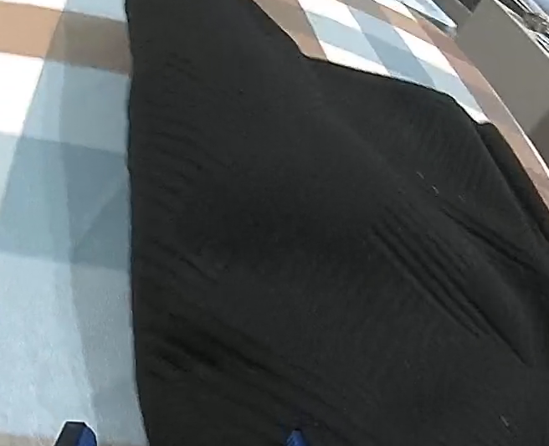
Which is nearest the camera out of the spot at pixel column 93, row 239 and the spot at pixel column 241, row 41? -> spot at pixel column 93, row 239
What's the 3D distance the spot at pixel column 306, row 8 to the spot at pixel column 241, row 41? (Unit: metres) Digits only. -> 0.280
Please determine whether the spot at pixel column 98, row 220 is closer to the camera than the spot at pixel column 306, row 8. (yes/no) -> yes
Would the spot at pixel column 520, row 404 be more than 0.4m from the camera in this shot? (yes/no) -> no
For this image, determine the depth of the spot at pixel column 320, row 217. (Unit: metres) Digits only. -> 0.201
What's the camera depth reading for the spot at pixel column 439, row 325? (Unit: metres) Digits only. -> 0.207
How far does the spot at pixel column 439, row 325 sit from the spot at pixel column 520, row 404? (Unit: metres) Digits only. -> 0.058
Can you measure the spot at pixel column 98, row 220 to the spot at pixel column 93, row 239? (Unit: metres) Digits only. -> 0.011
